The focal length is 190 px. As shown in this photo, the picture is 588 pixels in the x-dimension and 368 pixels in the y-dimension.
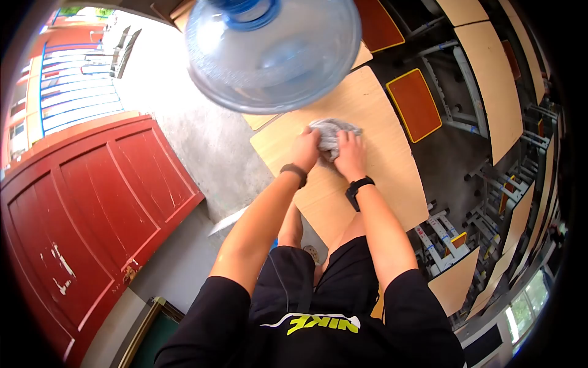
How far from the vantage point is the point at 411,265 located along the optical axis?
0.255 metres

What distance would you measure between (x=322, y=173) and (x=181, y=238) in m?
1.256

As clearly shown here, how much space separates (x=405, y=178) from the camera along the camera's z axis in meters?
0.565

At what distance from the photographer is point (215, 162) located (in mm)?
1458

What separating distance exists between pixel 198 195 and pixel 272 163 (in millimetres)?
1179

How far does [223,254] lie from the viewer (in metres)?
0.278

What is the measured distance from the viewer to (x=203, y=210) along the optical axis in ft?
5.367

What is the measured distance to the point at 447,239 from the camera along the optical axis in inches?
38.18

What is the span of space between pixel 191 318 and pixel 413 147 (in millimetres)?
1627

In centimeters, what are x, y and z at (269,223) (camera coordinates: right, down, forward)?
(-3.4, 7.8, 34.7)

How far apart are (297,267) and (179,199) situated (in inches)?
45.05

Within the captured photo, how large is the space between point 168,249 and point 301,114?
1273 mm

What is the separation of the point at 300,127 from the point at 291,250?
1.542ft

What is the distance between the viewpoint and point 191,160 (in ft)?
4.845

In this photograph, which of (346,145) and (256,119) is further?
(256,119)

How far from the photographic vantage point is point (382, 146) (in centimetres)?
54.2

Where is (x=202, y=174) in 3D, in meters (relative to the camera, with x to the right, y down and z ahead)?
(-0.741, -0.058, 1.521)

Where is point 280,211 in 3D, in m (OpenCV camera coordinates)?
(-0.013, 0.061, 0.380)

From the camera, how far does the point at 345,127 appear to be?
522 millimetres
